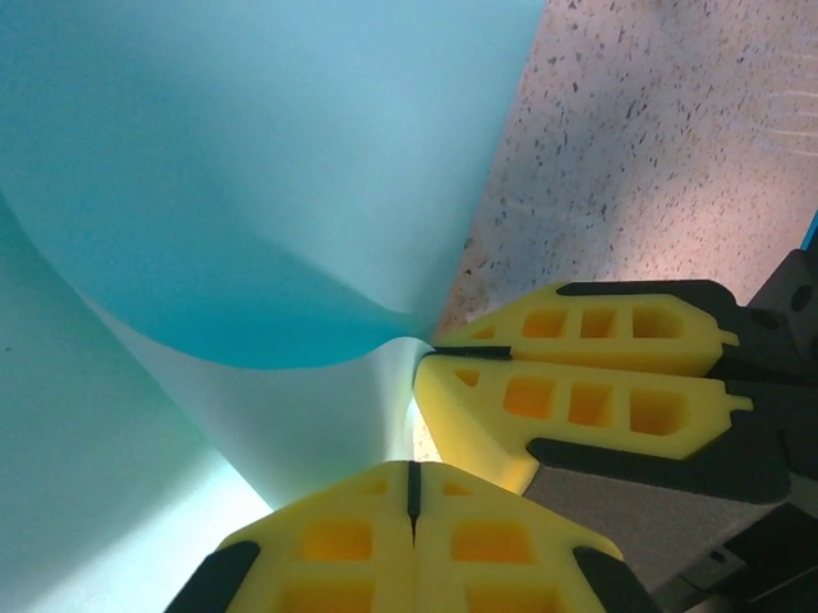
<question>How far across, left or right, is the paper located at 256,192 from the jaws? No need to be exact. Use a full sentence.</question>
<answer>The sideways correction needed to align the end effector with the paper located at 256,192 is 3 centimeters left.</answer>
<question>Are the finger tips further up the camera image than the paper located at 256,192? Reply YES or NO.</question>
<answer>NO.</answer>
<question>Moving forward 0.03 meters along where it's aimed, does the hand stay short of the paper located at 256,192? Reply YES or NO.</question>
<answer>NO</answer>
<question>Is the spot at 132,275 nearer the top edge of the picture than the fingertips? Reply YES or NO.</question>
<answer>YES.</answer>
